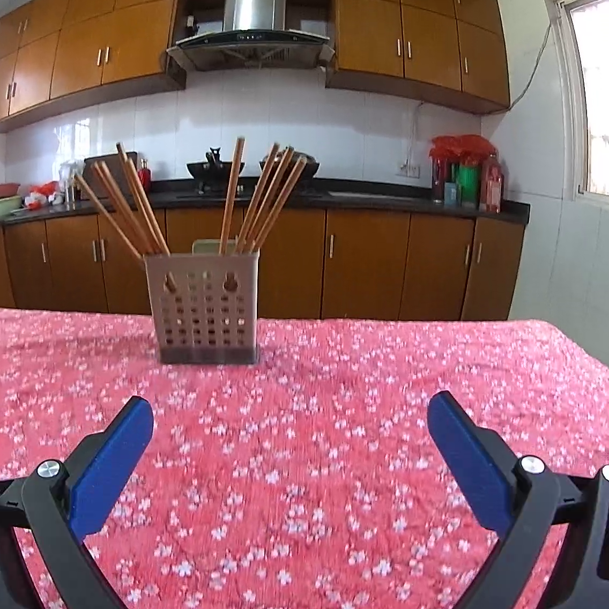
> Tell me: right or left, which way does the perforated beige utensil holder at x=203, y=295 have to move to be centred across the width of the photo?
right
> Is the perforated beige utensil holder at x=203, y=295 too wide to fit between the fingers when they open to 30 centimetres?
No.
